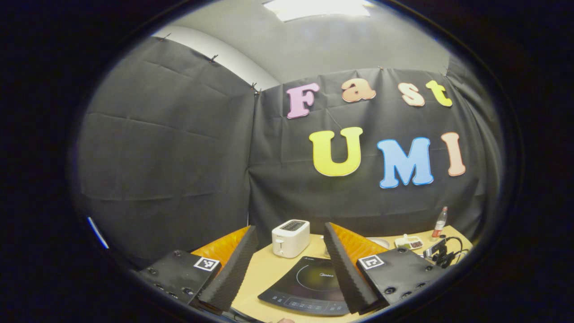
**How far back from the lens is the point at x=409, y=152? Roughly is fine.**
670mm

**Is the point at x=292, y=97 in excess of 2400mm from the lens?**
no

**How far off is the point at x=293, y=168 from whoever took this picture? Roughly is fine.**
1040mm

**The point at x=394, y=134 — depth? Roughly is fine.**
736mm

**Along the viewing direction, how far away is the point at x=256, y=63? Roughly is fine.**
2090mm

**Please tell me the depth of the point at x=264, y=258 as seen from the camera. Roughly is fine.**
589mm

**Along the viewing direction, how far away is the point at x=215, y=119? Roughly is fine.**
945mm

